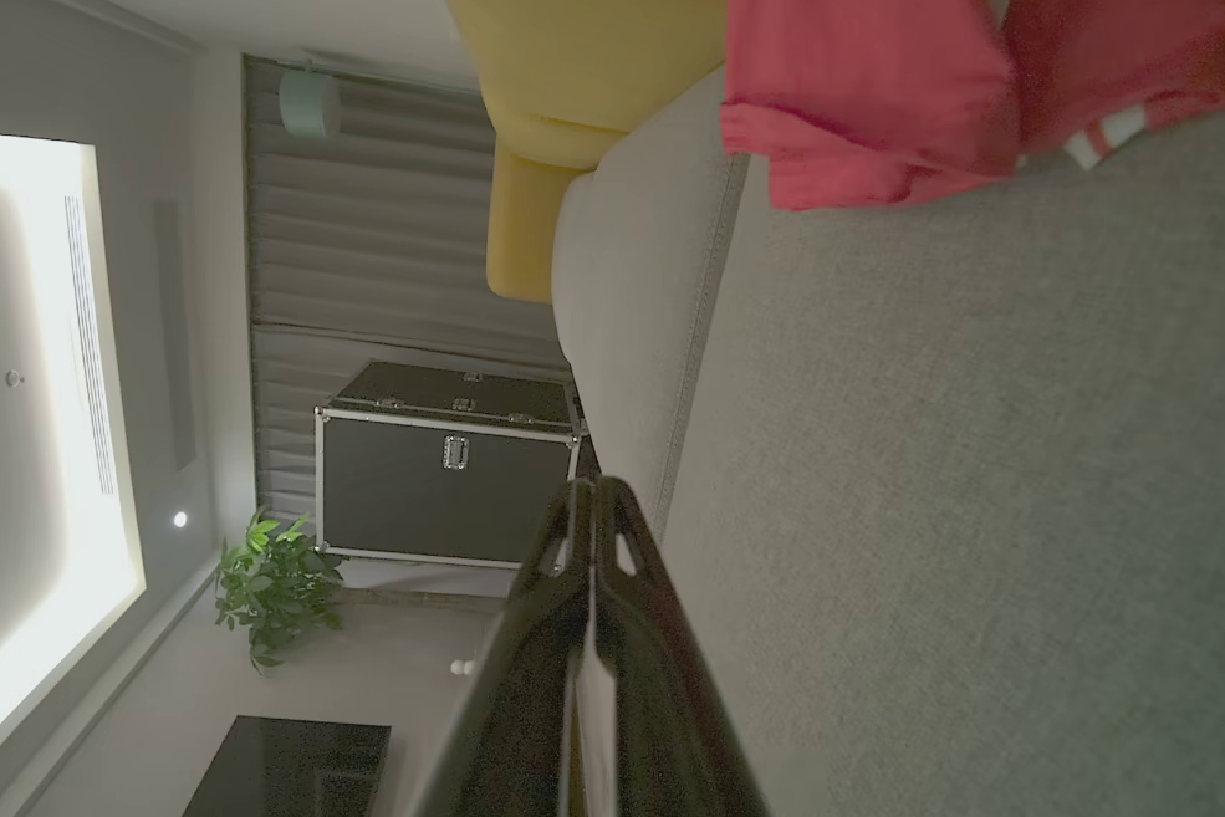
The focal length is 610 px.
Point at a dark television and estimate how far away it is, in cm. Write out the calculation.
Pixel: (285, 790)
Edges: (200, 782), (377, 782)
Apparent span = 377 - 200 = 177 px
Actual span ≈ 70.9 cm
Depth = focal length · actual span / apparent span = 610 · 70.9 / 177 = 244.3 cm
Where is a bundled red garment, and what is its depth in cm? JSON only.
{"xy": [893, 97], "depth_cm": 14.9}
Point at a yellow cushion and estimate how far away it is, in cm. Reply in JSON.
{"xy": [529, 184], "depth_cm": 260.5}
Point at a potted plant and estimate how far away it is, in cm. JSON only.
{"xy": [280, 578], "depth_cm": 328.2}
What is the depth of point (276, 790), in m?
2.488
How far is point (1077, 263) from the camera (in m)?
0.138
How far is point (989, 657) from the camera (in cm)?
14.9
